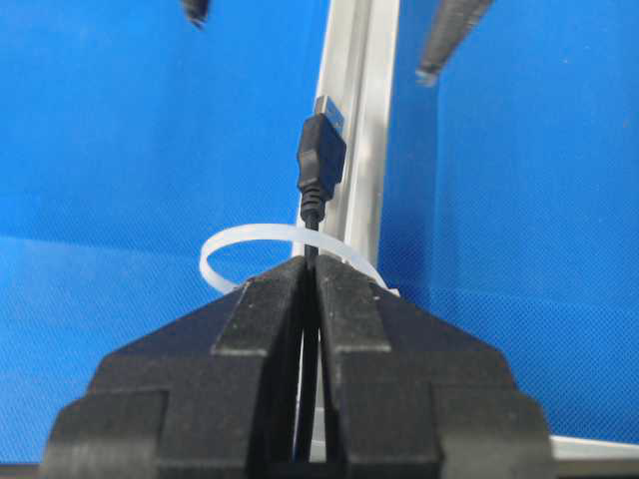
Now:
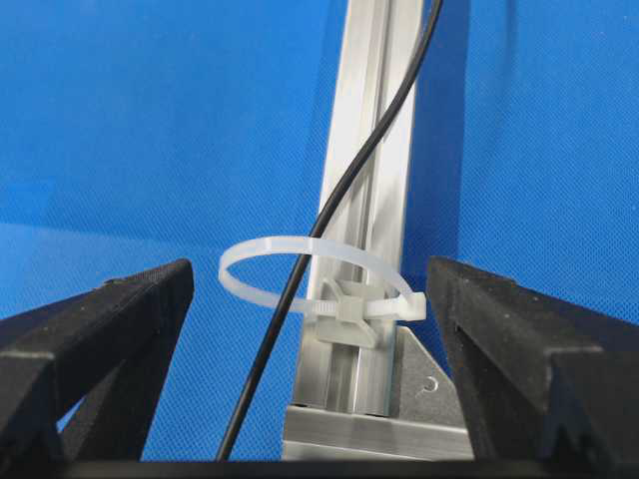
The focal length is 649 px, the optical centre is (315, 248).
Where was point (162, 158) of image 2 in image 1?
[147, 172]
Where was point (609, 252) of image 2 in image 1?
[577, 260]
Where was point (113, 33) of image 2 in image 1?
[101, 56]
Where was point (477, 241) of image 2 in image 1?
[451, 250]
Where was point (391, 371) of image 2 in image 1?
hidden
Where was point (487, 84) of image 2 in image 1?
[459, 105]
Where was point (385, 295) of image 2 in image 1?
hidden
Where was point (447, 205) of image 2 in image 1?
[422, 216]
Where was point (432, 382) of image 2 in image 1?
hidden
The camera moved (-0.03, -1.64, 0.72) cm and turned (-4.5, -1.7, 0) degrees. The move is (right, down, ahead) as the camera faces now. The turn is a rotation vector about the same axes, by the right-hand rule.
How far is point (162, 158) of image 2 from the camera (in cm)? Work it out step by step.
In image 1: (147, 172)
Lens distortion: small
With the camera's turn undone = (147, 172) rotated by (4.5, 1.7, 0) degrees = (165, 120)
Disparity in y = 120 - 158 = -38 px
Pixels from centre = 120 - 248 = -128 px
Depth = (focal length * move down - pixels from centre * move ahead) / disparity = (649 * (-1.64) - (-128) * 0.72) / (-38) = (-1064.36 - (-92.16)) / (-38) = -972.2 / (-38) = 25.6 cm
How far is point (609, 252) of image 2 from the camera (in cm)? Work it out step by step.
In image 1: (577, 260)
Lens distortion: small
With the camera's turn undone = (577, 260) rotated by (4.5, 1.7, 0) degrees = (600, 209)
Disparity in y = 209 - 252 = -43 px
Pixels from centre = 209 - 248 = -39 px
Depth = (focal length * move down - pixels from centre * move ahead) / disparity = (649 * (-1.64) - (-39) * 0.72) / (-43) = (-1064.36 - (-28.08)) / (-43) = -1036.28 / (-43) = 24.1 cm
